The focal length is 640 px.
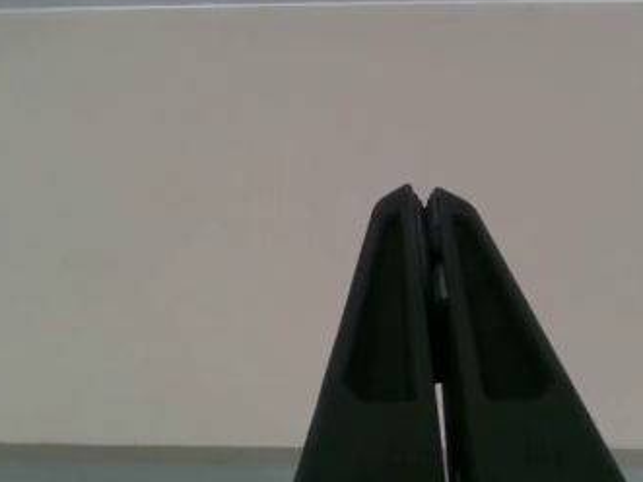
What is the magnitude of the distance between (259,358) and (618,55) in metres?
0.429

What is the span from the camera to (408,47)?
1.873 feet

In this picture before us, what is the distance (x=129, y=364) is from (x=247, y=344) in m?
0.063

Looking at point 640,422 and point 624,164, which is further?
point 624,164

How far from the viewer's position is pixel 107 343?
361 millimetres

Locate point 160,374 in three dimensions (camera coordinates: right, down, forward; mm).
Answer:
(-84, 70, 345)

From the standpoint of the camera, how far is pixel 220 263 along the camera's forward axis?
0.395m

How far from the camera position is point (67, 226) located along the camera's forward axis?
427 millimetres

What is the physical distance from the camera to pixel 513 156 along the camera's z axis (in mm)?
453

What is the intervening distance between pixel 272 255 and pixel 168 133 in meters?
0.158

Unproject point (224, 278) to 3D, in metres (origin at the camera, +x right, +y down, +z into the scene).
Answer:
(-0.057, 0.022, 0.387)

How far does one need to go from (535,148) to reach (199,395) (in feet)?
0.959

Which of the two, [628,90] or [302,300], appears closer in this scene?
[302,300]

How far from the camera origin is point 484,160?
451mm

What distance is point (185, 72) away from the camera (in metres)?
0.558

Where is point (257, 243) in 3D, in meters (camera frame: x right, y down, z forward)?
(-0.040, 0.002, 0.406)

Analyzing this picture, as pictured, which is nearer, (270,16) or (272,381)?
(272,381)

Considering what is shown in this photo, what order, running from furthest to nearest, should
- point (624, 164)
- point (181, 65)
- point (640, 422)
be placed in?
point (181, 65), point (624, 164), point (640, 422)

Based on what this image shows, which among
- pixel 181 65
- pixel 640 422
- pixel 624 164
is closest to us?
pixel 640 422

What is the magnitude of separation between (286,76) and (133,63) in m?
0.142

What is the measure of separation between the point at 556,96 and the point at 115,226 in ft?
1.160

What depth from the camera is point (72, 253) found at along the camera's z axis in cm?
40.8

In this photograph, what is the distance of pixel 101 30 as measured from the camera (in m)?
0.629
